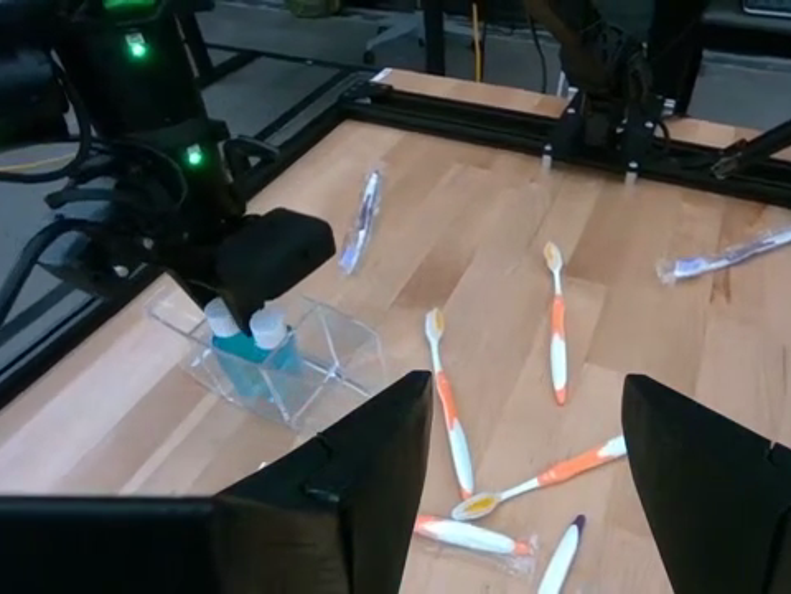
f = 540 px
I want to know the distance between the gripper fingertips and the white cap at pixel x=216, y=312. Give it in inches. Roughly 12.3 inches
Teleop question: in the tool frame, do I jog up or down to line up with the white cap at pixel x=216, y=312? Down
